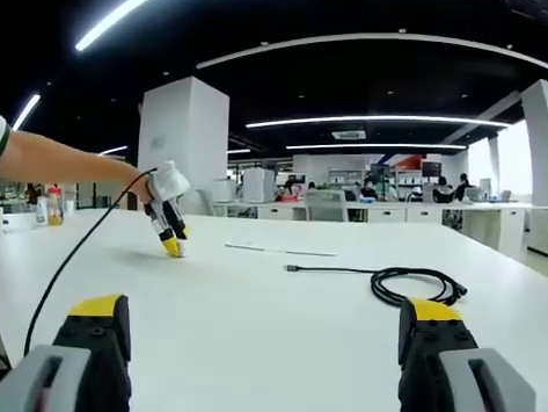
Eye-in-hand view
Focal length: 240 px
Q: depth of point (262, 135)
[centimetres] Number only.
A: 563.7
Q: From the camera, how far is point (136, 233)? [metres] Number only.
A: 0.776
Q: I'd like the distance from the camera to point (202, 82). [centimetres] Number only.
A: 326.5
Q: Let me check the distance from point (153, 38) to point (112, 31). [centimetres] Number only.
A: 54.1
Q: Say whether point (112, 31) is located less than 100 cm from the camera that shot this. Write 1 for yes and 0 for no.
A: 0
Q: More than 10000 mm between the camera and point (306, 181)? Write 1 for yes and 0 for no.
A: 0
